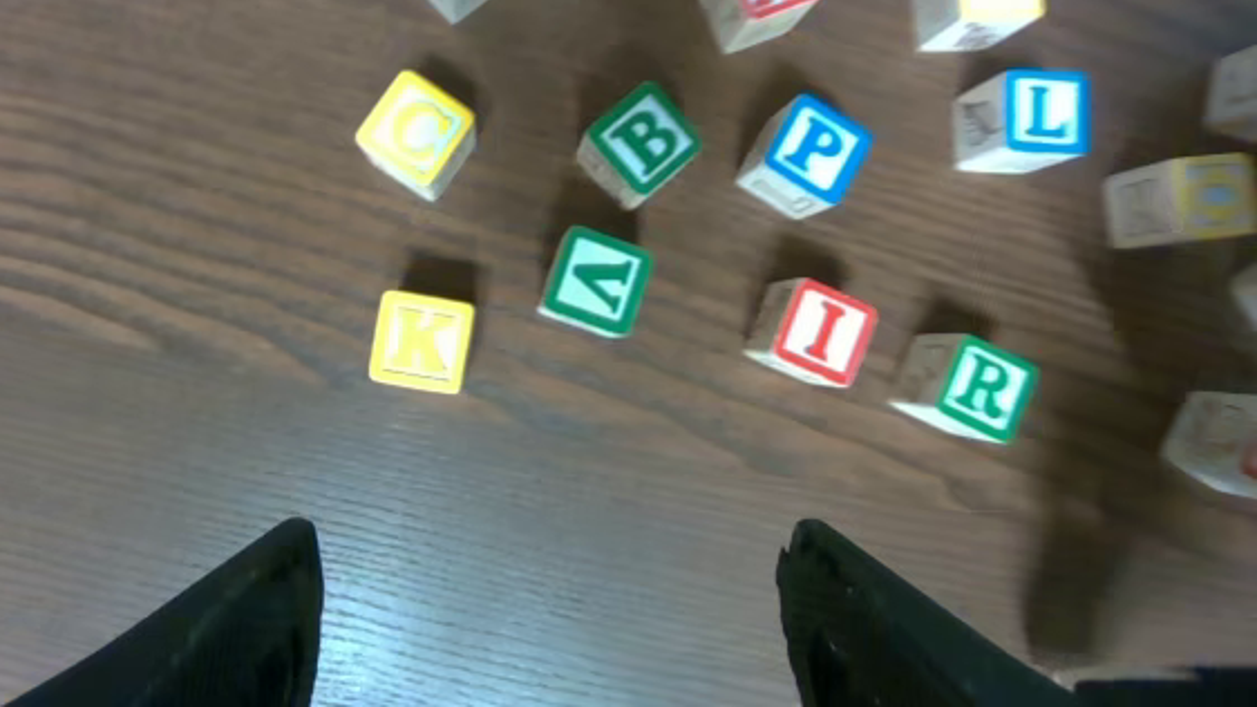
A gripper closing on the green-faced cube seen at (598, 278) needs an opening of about 31 mm.
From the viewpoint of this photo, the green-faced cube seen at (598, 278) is 243 mm away.
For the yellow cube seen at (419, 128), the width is 34 mm.
